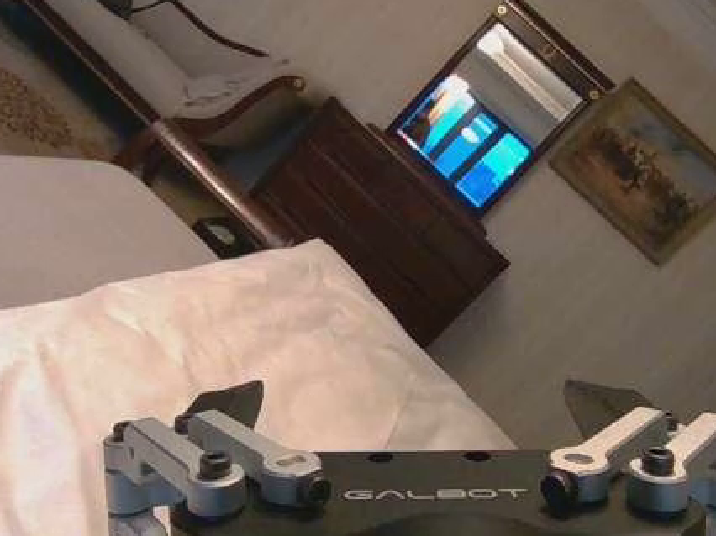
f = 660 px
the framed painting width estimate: 2.7 ft
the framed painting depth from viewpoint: 11.2 ft
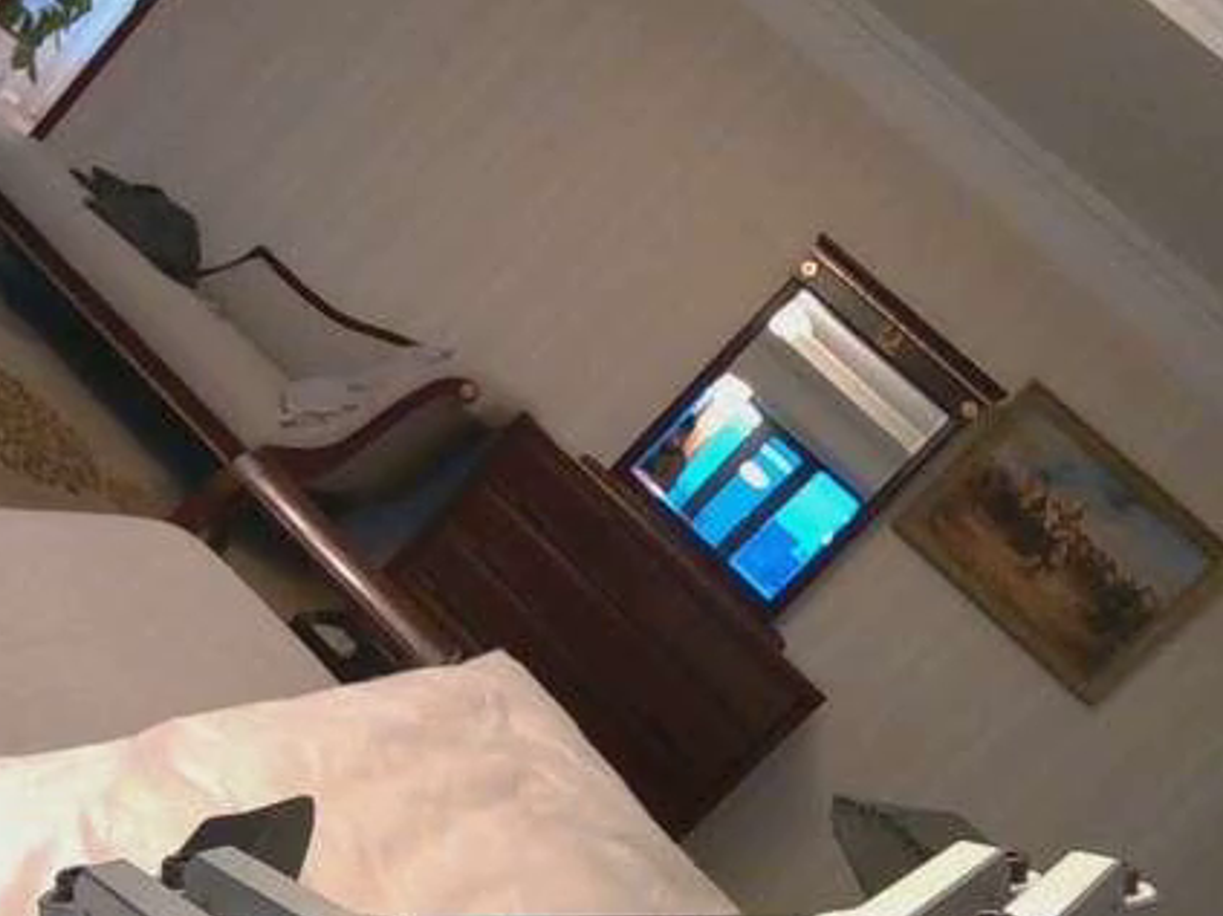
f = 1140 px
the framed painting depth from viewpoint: 11.1 ft
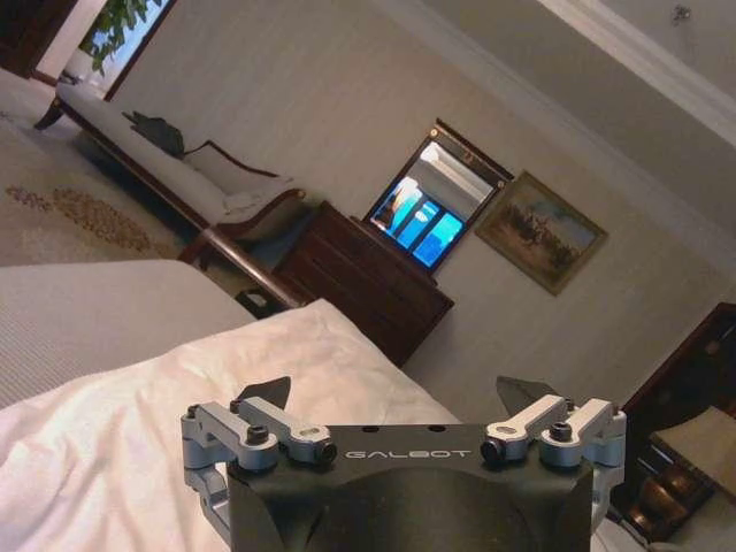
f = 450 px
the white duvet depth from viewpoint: 1.6 ft
